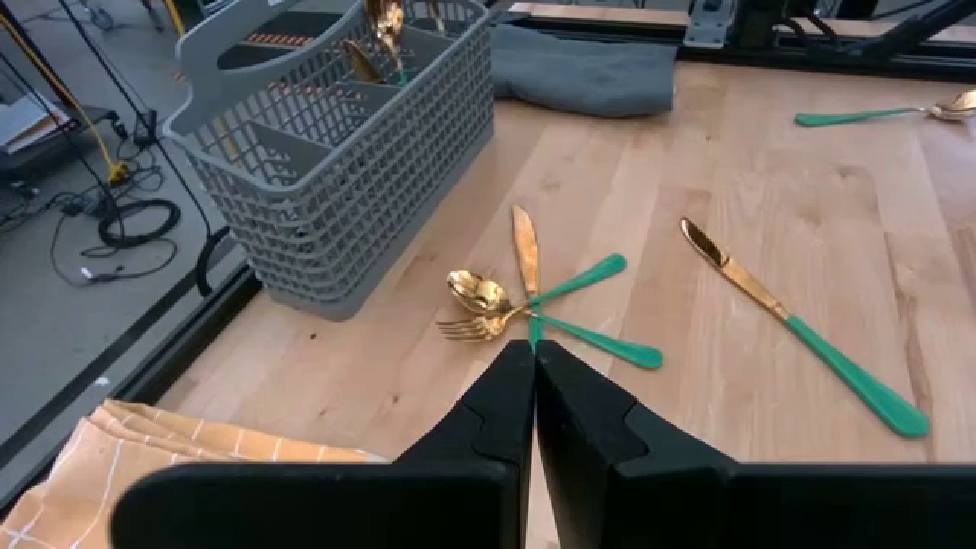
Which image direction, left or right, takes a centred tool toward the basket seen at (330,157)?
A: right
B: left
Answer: B
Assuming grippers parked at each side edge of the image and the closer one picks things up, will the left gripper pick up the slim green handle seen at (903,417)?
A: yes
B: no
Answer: B
